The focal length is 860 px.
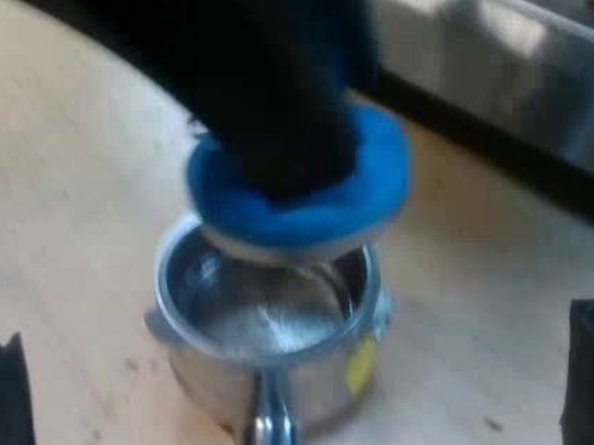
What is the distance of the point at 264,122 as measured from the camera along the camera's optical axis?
0.536 feet

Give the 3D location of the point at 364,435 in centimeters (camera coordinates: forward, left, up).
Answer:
(23.9, -1.8, -5.8)

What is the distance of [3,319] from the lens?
0.269 meters

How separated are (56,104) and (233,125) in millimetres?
187

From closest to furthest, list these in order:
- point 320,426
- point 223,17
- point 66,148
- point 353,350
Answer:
1. point 223,17
2. point 353,350
3. point 320,426
4. point 66,148

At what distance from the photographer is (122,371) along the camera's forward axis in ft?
0.836

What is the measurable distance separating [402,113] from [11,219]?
145 mm

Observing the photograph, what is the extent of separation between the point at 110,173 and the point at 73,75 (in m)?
0.059

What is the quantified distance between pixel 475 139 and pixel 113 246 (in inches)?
5.24

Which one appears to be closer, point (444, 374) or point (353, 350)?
point (353, 350)

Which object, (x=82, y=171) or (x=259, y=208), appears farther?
(x=82, y=171)

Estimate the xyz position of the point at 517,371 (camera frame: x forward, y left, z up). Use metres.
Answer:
(0.249, -0.063, -0.042)

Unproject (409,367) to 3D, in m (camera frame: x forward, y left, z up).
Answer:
(0.251, -0.033, -0.042)

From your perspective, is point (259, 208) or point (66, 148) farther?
point (66, 148)

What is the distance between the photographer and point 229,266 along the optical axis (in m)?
0.245

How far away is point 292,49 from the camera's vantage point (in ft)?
0.492

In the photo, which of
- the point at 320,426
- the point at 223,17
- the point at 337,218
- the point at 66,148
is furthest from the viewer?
the point at 66,148

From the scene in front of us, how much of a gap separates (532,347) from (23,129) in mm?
199

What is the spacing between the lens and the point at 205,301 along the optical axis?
0.240m

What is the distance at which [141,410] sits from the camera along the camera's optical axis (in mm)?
246

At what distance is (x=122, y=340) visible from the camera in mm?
261

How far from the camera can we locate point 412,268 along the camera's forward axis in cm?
27.4

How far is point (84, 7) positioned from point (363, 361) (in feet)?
0.400
